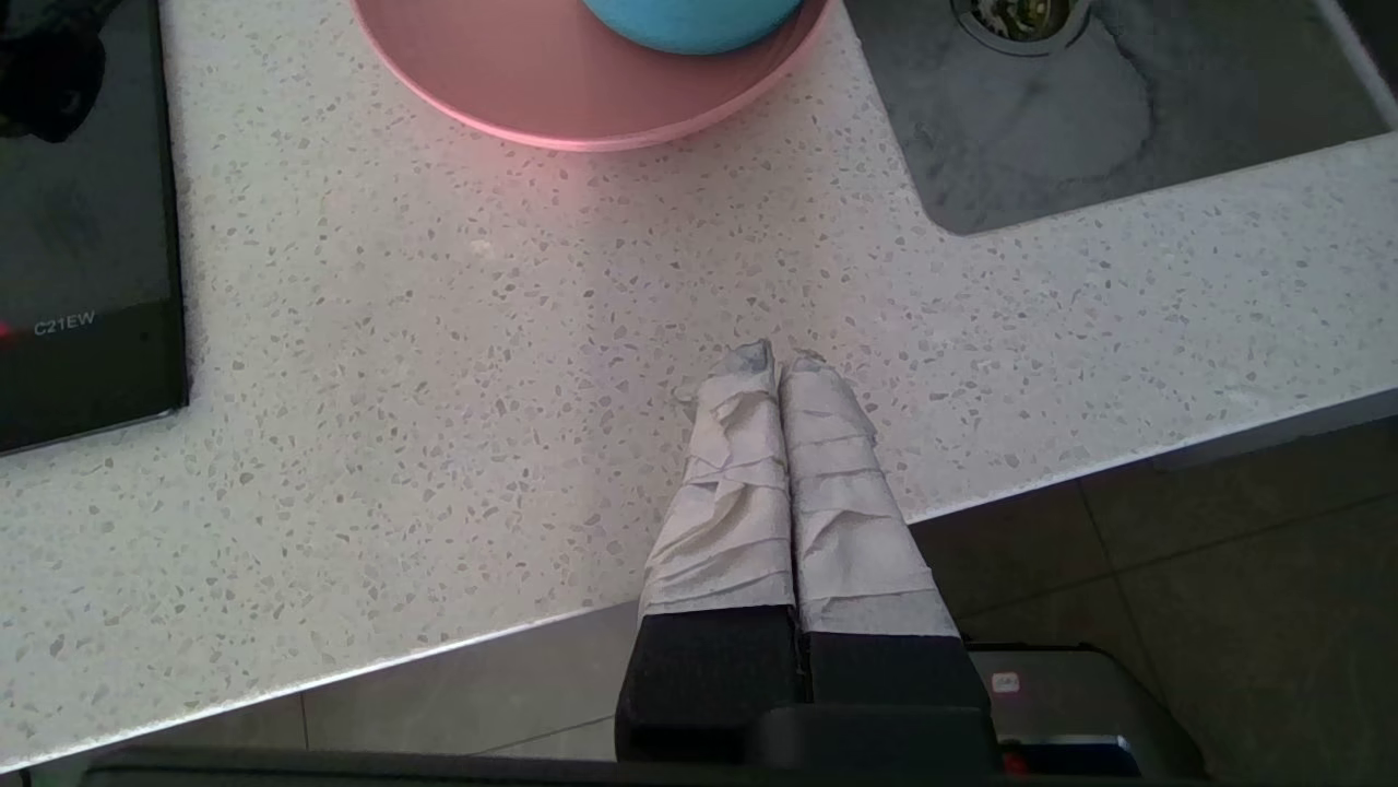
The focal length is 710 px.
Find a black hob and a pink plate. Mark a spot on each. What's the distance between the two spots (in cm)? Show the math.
Black hob: pixel (94, 378), depth ~ 25.9 cm
Pink plate: pixel (517, 63), depth ~ 29.7 cm
Offset across the image ~ 20.1 cm
Depth offset = 29.7 - 25.9 = 3.8 cm
Distance = sqrt(offset across the image**2 + depth offset**2) = sqrt(20.1**2 + 3.8**2) = 20.5 cm
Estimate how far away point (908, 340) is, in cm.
26.7
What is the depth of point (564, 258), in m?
0.278
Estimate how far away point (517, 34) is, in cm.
30.2
